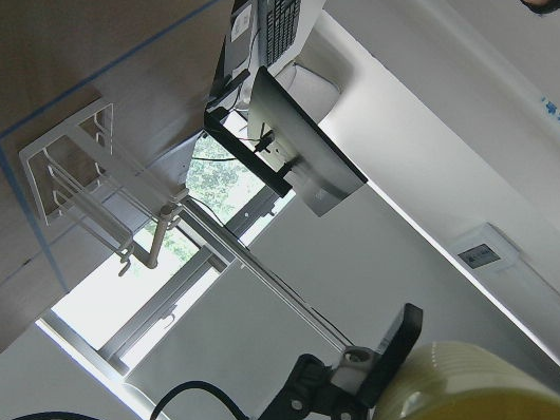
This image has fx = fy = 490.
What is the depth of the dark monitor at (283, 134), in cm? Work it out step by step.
Real size ≈ 31.2 cm
Edge pixels: (250, 98), (342, 198)
Size in pixels = √((342 − 250)² + (198 − 98)²) = 136 px
Depth = focal length × real size / size in pixels = 490 × 31.2 / 136 = 112.4 cm
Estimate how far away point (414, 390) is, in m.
0.181
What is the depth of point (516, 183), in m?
2.277
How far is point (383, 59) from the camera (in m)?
2.263
